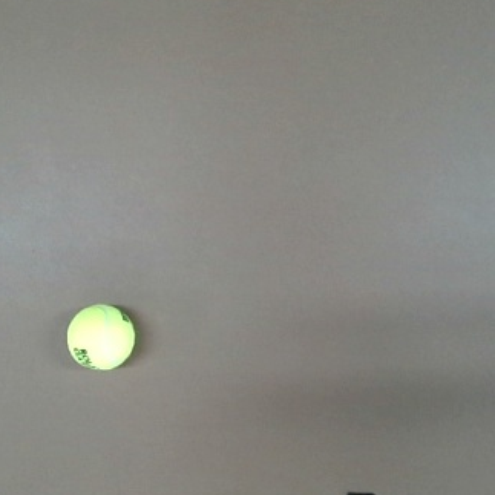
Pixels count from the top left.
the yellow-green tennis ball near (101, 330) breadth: 6.6 cm
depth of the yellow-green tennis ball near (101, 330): 59.2 cm
